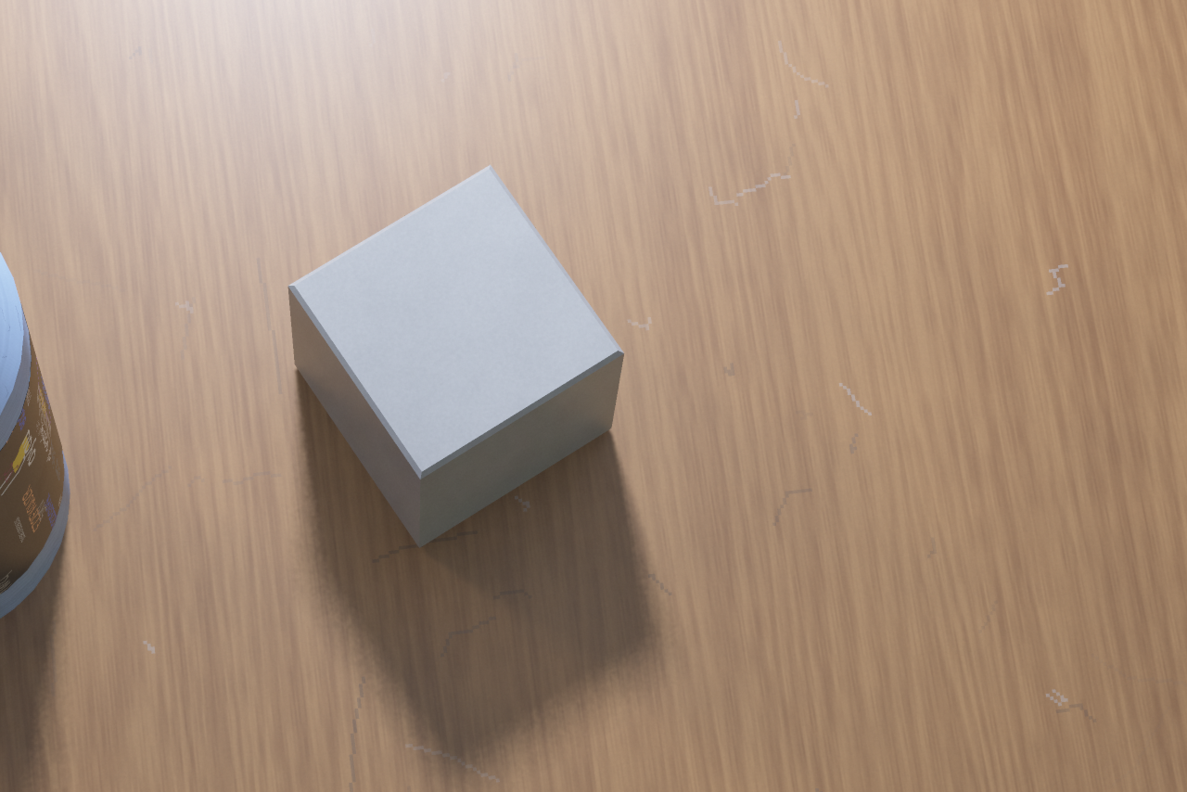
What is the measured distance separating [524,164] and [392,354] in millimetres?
87

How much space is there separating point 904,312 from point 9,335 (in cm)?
21.8

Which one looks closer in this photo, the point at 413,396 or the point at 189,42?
the point at 413,396

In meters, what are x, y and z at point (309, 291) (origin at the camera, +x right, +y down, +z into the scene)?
(-0.059, -0.022, 0.740)

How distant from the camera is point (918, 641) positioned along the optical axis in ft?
2.540

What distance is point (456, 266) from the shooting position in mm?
743

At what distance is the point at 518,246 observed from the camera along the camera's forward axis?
0.745 metres

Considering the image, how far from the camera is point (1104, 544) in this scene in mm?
783

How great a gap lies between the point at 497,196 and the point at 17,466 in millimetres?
118

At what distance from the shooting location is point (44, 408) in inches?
28.28

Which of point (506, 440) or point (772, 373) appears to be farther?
point (772, 373)

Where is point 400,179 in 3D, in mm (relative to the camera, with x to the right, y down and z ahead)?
(-44, -49, 804)

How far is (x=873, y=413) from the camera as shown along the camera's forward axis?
791 millimetres

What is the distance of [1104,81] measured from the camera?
0.820 m

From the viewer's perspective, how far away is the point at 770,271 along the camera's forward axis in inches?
31.52

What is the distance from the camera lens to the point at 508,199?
2.457ft

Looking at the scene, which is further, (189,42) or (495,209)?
(189,42)

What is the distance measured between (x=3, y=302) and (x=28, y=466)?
48 mm

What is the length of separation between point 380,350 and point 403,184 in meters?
0.077

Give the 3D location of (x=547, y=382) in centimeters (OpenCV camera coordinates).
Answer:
(-0.9, -0.3, 73.6)

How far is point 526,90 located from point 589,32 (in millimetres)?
21
